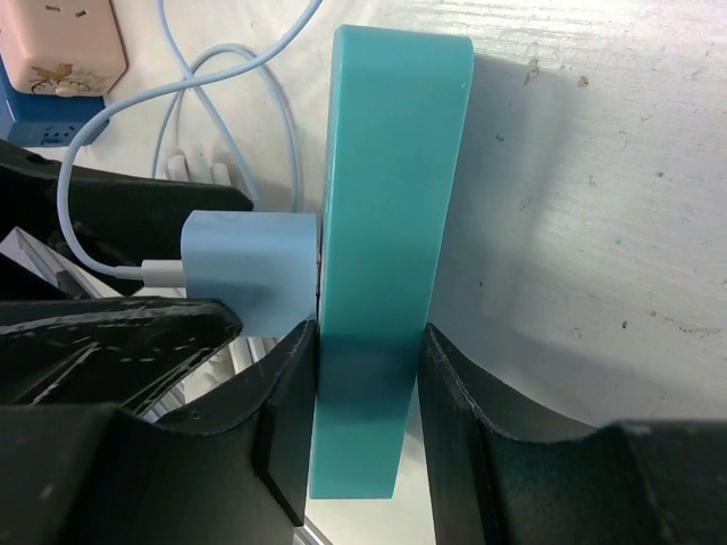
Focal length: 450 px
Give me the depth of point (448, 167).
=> roughly 113 millimeters
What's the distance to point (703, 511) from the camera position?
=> roughly 30 millimeters
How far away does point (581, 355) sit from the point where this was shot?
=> roughly 137 millimeters
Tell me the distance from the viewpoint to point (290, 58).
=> roughly 190 millimeters
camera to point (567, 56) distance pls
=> roughly 119 millimeters
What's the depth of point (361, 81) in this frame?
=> roughly 104 millimeters
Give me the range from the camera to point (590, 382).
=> roughly 137 millimeters
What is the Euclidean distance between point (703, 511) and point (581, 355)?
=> roughly 116 millimeters
